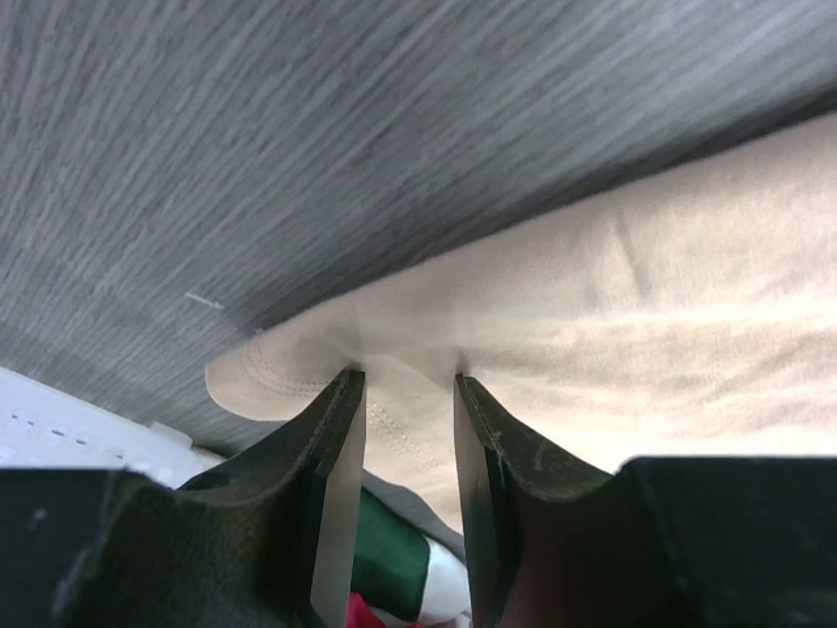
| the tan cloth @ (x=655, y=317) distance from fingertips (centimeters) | 6.9 |
